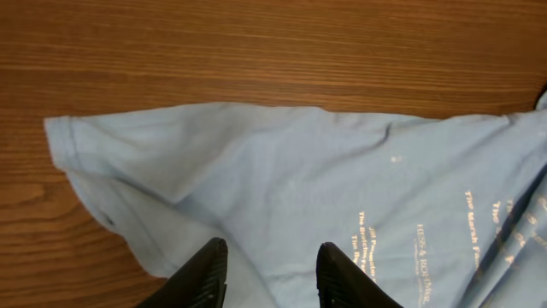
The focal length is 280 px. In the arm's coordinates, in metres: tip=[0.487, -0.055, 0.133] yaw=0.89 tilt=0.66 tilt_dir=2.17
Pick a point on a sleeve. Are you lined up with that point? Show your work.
Sleeve: pixel (77, 146)
Spot straight below the gripper: (236, 222)
Offset right in the image ≈ -0.123 m
Offset up in the image ≈ 0.057 m
Image right, in the arm's axes = (cos(yaw), sin(yaw)) = (cos(0.89), sin(0.89)) = (0.629, 0.777)
Image up, in the arm's axes = (-sin(yaw), cos(yaw)) = (-0.777, 0.629)
Move = offset right · image right + offset up · image up = -0.123 · (0.629, 0.777) + 0.057 · (-0.777, 0.629) = (-0.122, -0.060) m
Goal = tip + move = (0.487, -0.055) + (-0.122, -0.060) = (0.365, -0.115) m
Length of the move = √((-0.122)² + (-0.060)²) = 0.136 m
Lined up (within 0.02 m)? 0.136 ≥ 0.02, so no
